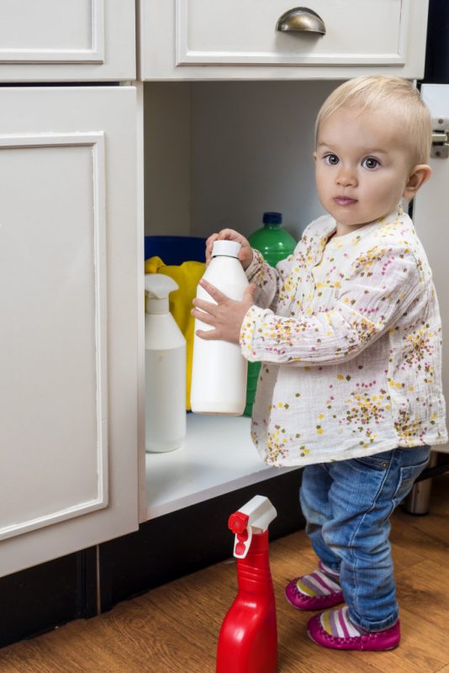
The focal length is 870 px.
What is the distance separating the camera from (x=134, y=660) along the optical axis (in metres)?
1.16

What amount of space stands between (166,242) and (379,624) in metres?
0.80

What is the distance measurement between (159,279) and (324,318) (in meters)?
0.36

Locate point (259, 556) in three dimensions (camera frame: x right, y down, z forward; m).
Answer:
(0.04, 0.28, 1.12)

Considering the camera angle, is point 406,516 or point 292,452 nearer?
point 292,452

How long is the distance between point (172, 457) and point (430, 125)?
2.07 ft

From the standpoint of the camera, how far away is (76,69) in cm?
99

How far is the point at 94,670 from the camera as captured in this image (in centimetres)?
114

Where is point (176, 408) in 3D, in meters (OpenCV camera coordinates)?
(-0.08, 0.11, 1.38)

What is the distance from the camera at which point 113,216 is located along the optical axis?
1.05m

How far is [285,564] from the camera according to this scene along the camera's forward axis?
141 cm

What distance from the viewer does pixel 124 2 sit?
3.28 ft

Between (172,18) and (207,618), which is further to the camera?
(207,618)

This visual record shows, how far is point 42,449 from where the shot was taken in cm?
106

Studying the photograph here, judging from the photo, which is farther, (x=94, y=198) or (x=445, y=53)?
(x=445, y=53)

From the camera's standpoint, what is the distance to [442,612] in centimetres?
129

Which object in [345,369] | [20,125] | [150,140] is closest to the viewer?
[20,125]

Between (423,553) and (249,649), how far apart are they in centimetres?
49

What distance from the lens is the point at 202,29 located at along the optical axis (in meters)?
1.08

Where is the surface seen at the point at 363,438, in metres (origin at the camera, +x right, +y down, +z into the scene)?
(0.18, 0.13, 1.14)

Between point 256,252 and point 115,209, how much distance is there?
278mm

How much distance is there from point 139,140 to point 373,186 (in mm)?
296

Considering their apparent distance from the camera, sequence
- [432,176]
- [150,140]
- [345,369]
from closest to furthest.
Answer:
[345,369] < [432,176] < [150,140]
